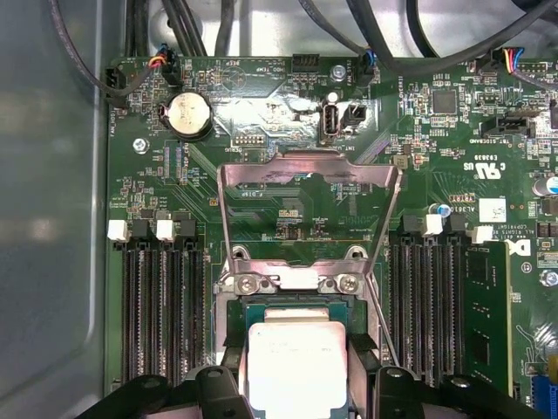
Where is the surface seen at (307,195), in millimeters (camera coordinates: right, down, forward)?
(14, -9, 167)

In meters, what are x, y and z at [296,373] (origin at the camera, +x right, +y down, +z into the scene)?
(0.007, 0.067, 0.145)

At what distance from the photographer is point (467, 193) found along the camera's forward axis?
168 mm

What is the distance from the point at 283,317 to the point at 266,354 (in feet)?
0.057

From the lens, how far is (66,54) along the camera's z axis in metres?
0.139

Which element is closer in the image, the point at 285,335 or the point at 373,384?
the point at 373,384

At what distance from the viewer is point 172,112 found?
163 mm

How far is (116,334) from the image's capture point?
16.2 cm

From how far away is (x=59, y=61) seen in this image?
13.5cm

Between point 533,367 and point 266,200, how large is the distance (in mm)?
152

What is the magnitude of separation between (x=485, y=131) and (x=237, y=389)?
161 millimetres

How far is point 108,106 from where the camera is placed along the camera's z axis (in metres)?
0.168

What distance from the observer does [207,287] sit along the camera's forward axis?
16.4 cm

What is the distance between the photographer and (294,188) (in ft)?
0.548

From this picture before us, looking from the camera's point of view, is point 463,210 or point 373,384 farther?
point 463,210

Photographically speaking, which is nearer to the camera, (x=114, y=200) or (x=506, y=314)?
(x=506, y=314)

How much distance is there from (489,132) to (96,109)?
0.190 m
